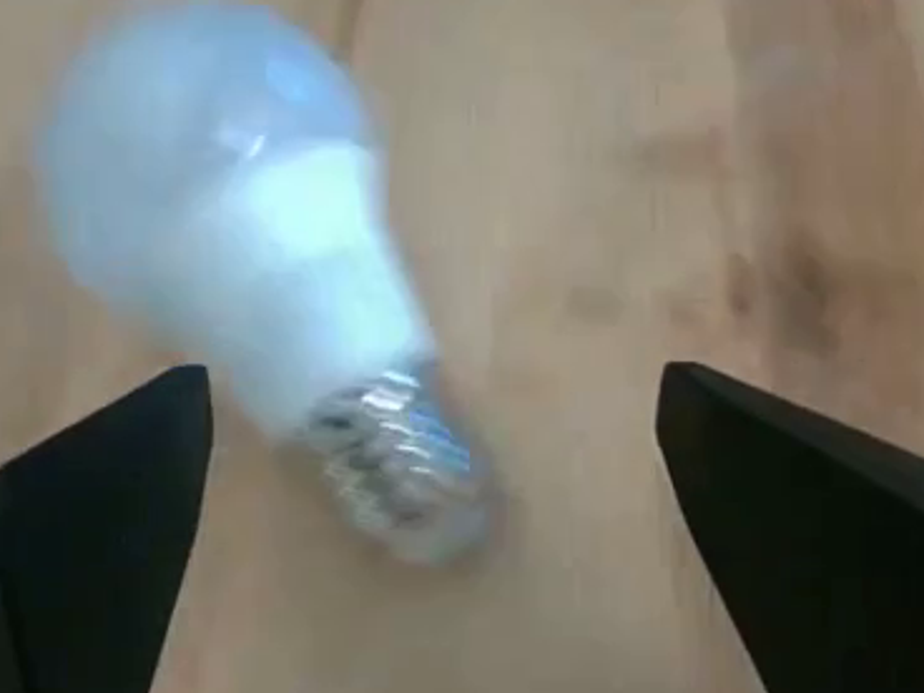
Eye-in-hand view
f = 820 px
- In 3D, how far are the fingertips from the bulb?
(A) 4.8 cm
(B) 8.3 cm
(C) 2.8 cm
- (C) 2.8 cm
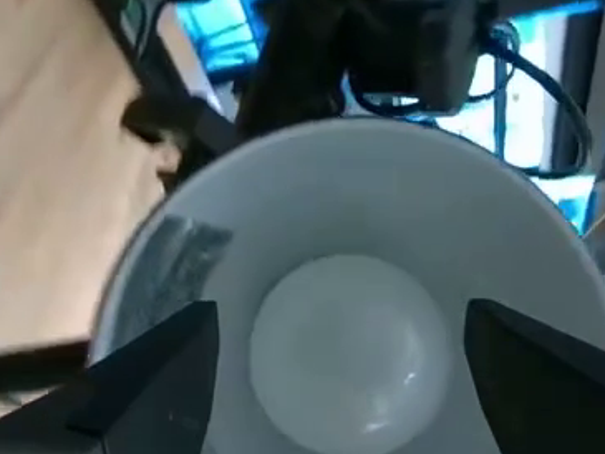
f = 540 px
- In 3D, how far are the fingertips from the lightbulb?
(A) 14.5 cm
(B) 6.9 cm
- (B) 6.9 cm
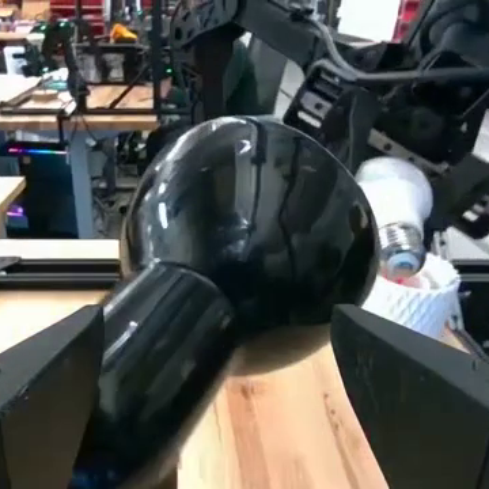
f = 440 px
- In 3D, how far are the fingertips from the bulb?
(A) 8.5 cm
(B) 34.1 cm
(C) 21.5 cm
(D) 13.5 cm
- (C) 21.5 cm
